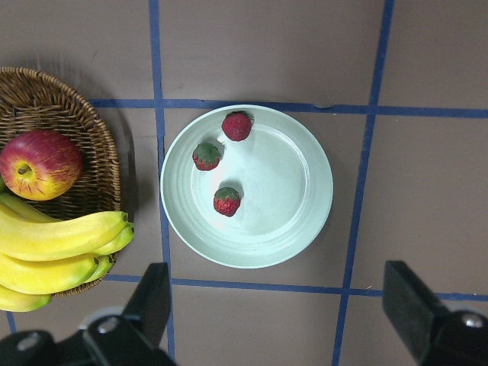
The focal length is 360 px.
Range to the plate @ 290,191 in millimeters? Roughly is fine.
421 mm
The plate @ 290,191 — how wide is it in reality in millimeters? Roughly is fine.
195 mm
